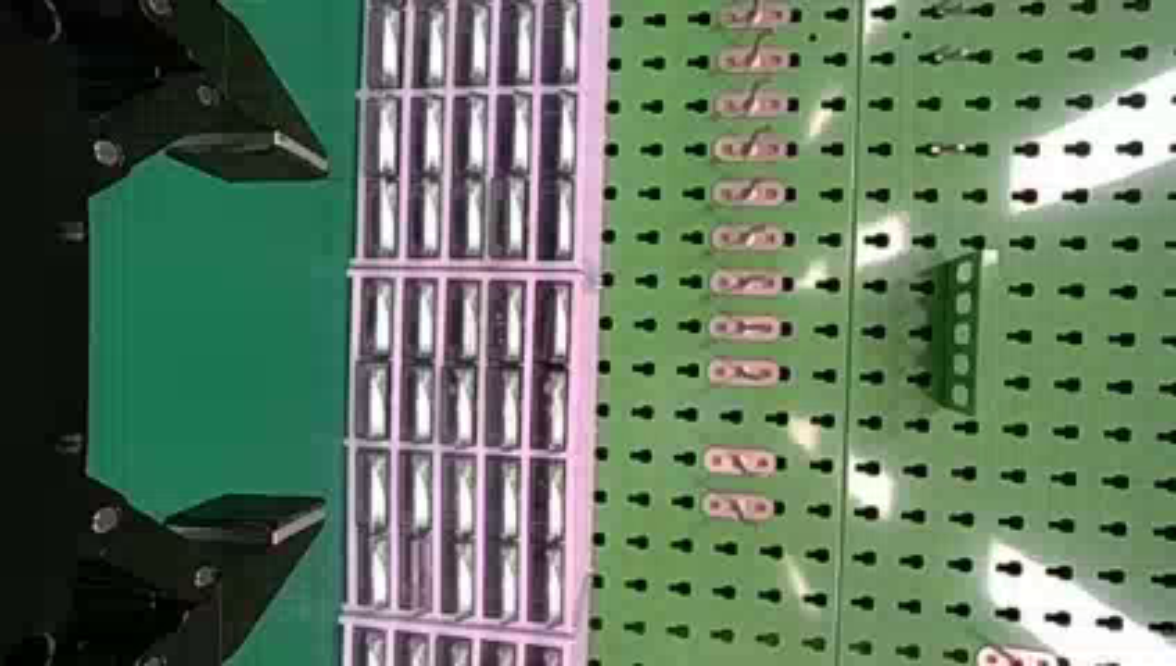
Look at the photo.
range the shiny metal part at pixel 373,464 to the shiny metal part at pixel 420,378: 94 mm
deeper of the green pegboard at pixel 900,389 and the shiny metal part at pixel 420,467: the green pegboard
